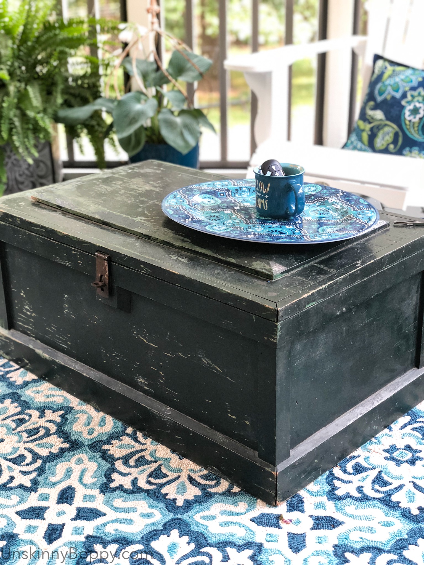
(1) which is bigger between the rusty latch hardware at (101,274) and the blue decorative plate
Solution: The blue decorative plate.
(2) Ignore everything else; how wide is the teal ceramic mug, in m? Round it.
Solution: 0.1 m.
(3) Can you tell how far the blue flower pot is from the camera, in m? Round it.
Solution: 3.0 m.
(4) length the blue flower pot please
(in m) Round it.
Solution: 0.2 m.
